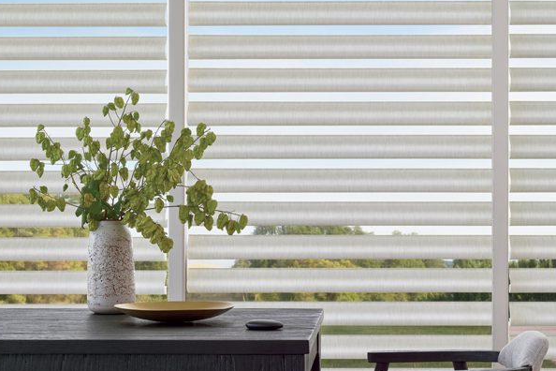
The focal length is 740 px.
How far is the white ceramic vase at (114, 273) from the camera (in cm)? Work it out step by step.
Edges: (111, 221), (111, 314)
True size ~ 25.0 cm
Size in the image = 314 - 221 = 93 px
Distance from the camera = focal length * true size / size in the image = 740 * 25.0 / 93 = 198.9 cm
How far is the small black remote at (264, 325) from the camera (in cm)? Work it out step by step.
Edges: (245, 325), (283, 325)
True size ~ 8.3 cm
Size in the image = 283 - 245 = 38 px
Distance from the camera = focal length * true size / size in the image = 740 * 8.3 / 38 = 161.6 cm
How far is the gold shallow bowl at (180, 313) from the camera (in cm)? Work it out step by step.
Edges: (114, 308), (232, 308)
True size ~ 27.5 cm
Size in the image = 232 - 114 = 118 px
Distance from the camera = focal length * true size / size in the image = 740 * 27.5 / 118 = 172.5 cm
